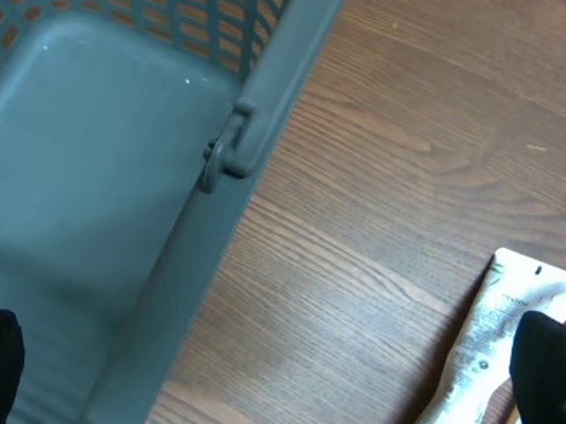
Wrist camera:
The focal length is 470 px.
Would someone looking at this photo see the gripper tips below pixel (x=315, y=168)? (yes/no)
Yes.
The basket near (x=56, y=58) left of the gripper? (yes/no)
Yes.
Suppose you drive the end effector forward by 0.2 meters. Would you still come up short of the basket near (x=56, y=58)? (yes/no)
Yes.
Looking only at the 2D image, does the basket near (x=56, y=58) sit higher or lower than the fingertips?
Higher.
